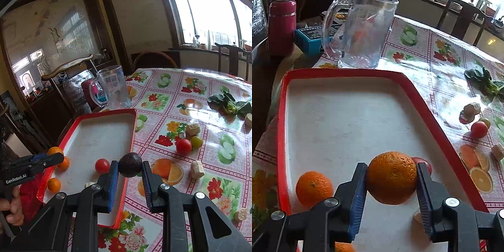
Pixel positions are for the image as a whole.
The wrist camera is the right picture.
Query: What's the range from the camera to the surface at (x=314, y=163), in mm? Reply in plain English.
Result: Seen from the camera, the surface at (x=314, y=163) lies at a depth of 194mm.
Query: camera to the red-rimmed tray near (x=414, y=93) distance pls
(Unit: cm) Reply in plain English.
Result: In this image, the depth of the red-rimmed tray near (x=414, y=93) is roughly 29.2cm.
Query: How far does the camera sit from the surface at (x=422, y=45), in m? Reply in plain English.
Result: The range from the camera to the surface at (x=422, y=45) is 0.456m.
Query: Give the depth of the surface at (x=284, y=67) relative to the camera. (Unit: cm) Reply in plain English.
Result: The range from the camera to the surface at (x=284, y=67) is 34.4cm.
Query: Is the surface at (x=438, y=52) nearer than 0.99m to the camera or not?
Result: Yes.
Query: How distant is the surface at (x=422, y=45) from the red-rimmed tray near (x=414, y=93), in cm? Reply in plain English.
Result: The direct distance between the red-rimmed tray near (x=414, y=93) and the surface at (x=422, y=45) works out to 24.2cm.
